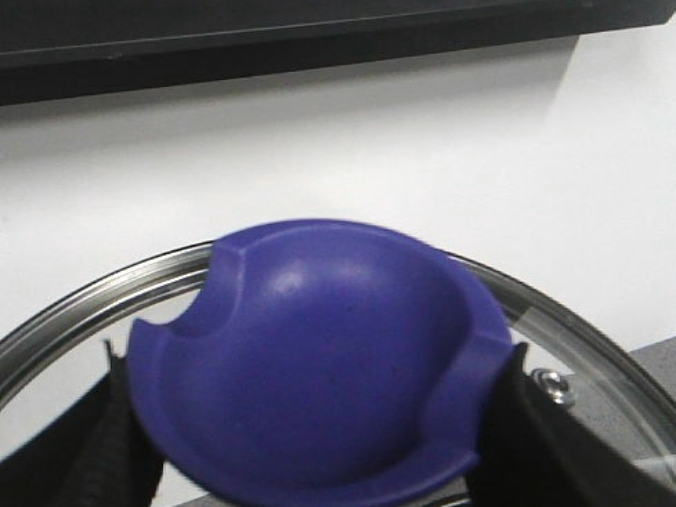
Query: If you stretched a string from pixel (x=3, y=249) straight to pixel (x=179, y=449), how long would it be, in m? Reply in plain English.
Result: Pixel (x=3, y=249) and pixel (x=179, y=449) sit about 0.308 m from each other.
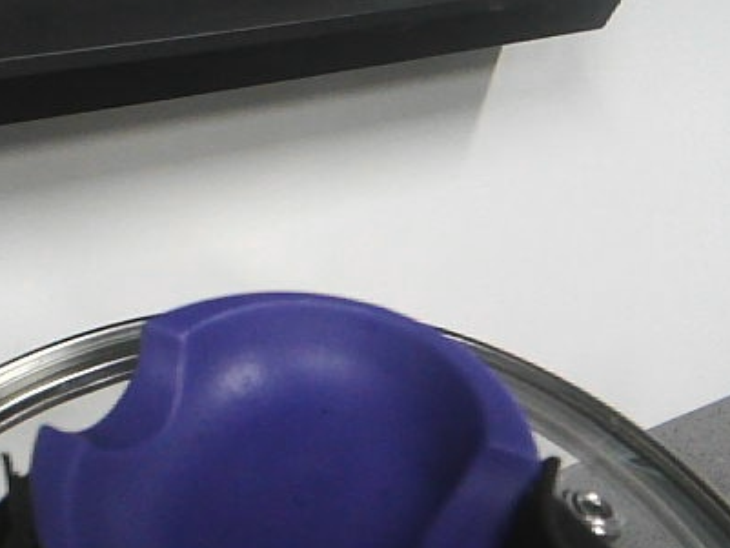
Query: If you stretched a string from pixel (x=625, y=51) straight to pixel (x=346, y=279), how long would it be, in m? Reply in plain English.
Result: Pixel (x=625, y=51) and pixel (x=346, y=279) sit about 0.207 m from each other.
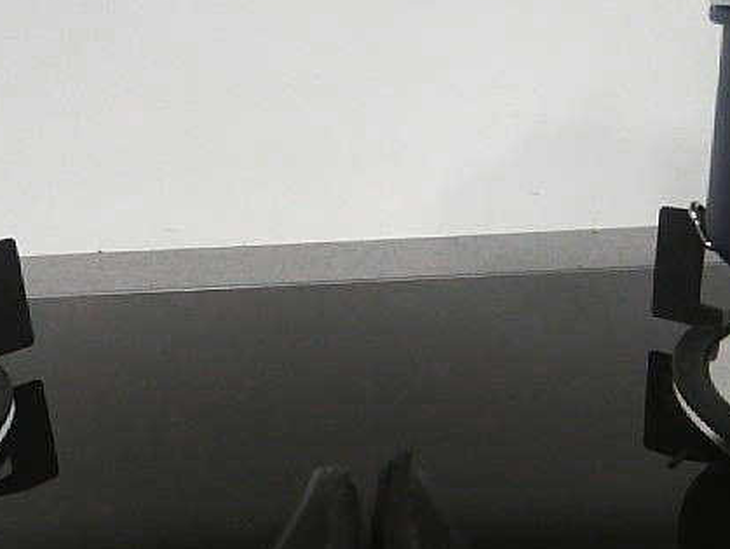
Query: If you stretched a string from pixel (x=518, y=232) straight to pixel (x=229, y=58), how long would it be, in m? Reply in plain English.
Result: Pixel (x=518, y=232) and pixel (x=229, y=58) sit about 0.217 m from each other.
